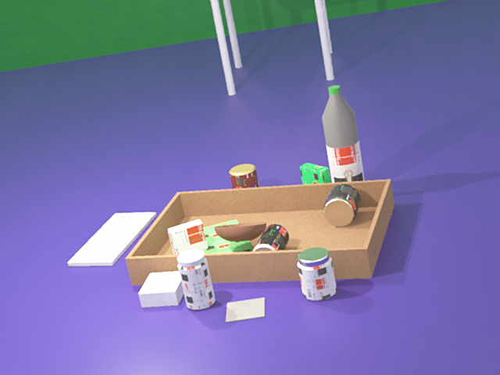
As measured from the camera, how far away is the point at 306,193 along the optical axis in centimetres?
272.9

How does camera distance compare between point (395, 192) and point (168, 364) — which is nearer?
point (168, 364)

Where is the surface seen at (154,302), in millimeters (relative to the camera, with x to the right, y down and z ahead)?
(-224, 270, 2389)

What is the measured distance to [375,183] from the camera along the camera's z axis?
2.665 meters

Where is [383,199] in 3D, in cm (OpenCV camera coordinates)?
(33.5, 3.0, 254.8)

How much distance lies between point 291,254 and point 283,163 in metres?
0.786

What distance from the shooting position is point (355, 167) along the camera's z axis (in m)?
2.737

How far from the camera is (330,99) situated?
8.844ft

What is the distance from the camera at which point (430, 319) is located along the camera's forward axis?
2.125 meters

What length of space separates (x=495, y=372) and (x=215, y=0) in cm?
220.2

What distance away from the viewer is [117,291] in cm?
250.6

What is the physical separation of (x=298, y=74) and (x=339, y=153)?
1329mm

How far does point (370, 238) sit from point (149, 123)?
5.145ft

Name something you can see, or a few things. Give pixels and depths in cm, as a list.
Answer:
- bowl (240, 232): 247.0 cm
- jar (195, 280): 230.3 cm

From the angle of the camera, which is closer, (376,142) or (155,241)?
(155,241)

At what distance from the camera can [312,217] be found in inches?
106.30

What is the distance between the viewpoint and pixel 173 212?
2.782 m

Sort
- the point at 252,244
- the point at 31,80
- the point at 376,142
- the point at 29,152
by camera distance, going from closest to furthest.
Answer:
1. the point at 252,244
2. the point at 376,142
3. the point at 29,152
4. the point at 31,80
